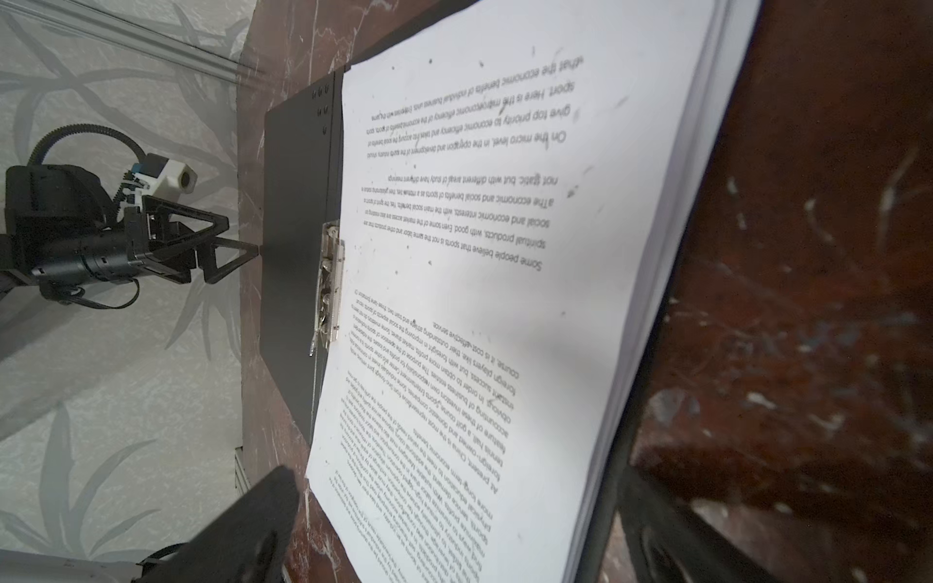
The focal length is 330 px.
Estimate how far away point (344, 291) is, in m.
0.235
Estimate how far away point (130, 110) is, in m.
0.581
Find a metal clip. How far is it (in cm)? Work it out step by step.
Position in the image: (332, 246)
Edges: (323, 348), (336, 220)
Size in the image = √((336 - 323)² + (348 - 220)²) = 129 px
Actual size ≈ 9.9 cm
Depth = focal length · actual size / size in the image = 330 · 9.9 / 129 = 25.3 cm
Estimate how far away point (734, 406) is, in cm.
7.8
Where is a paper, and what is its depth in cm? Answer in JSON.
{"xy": [513, 120], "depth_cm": 11.9}
